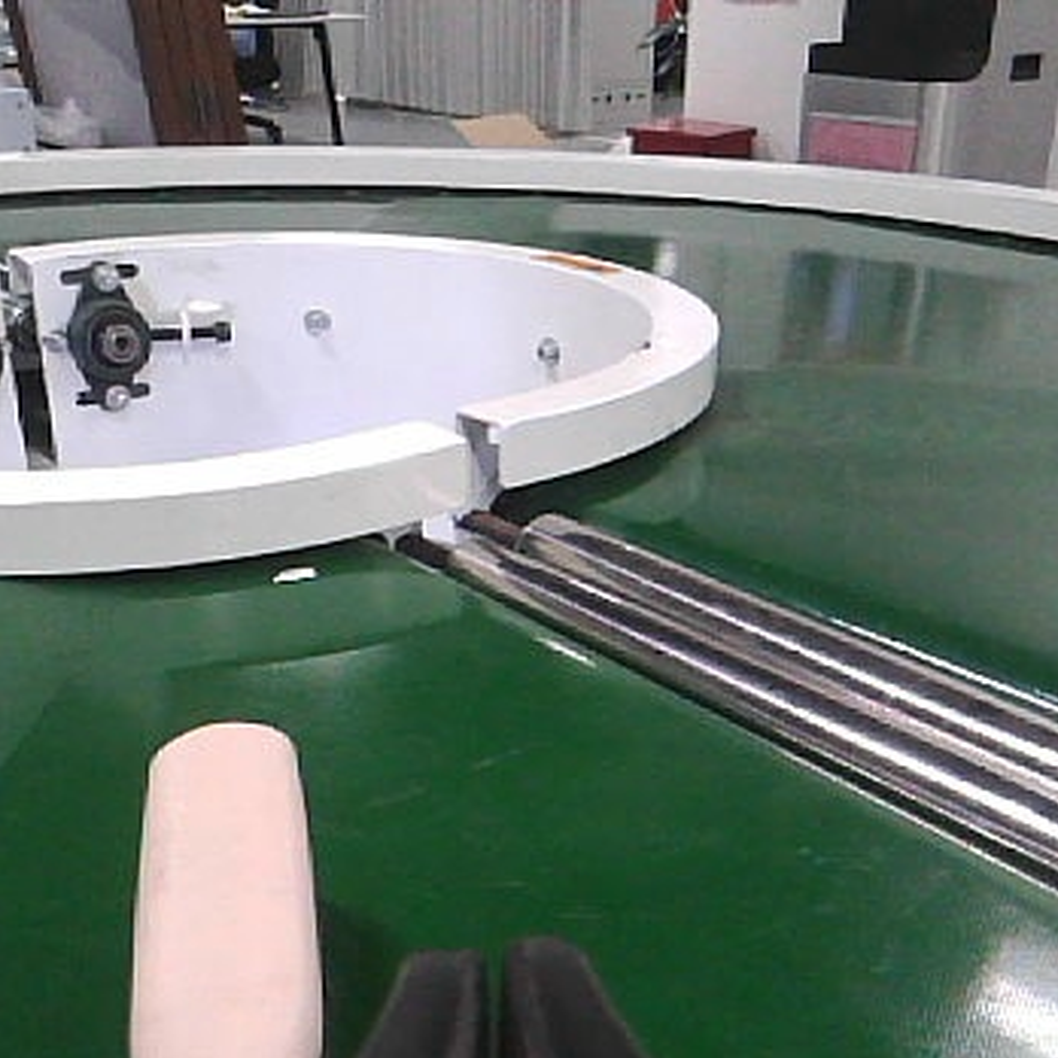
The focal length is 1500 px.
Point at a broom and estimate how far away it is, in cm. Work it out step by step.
Pixel: (223, 974)
Edge pixels: (128, 1025), (320, 1032)
Span in pixels = √((320 − 128)² + (1032 − 1025)²) = 192 px
Actual span ≈ 4.1 cm
Distance from the camera = focal length × actual span / span in pixels = 1500 × 4.1 / 192 = 32.0 cm
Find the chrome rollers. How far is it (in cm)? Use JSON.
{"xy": [968, 764], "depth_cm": 50.4}
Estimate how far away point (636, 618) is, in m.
0.612
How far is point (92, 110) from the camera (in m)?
2.426
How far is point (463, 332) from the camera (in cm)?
109.3
